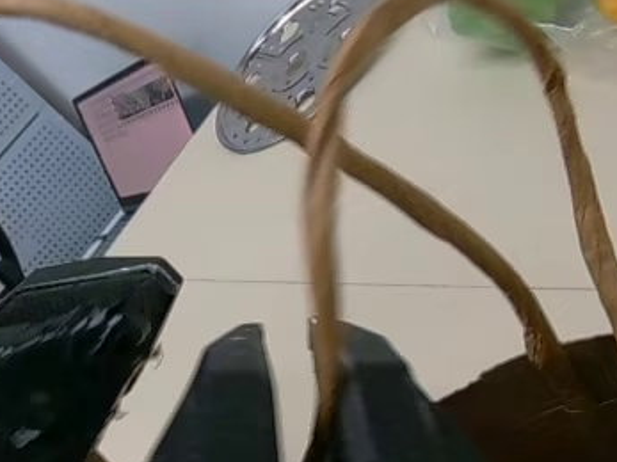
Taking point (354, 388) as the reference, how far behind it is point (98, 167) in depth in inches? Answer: 40.3 inches
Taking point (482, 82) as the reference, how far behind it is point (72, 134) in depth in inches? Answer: 22.9 inches
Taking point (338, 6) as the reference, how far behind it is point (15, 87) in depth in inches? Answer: 11.8 inches
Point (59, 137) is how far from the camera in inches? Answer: 41.8 inches
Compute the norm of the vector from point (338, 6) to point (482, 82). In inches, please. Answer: 10.6 inches
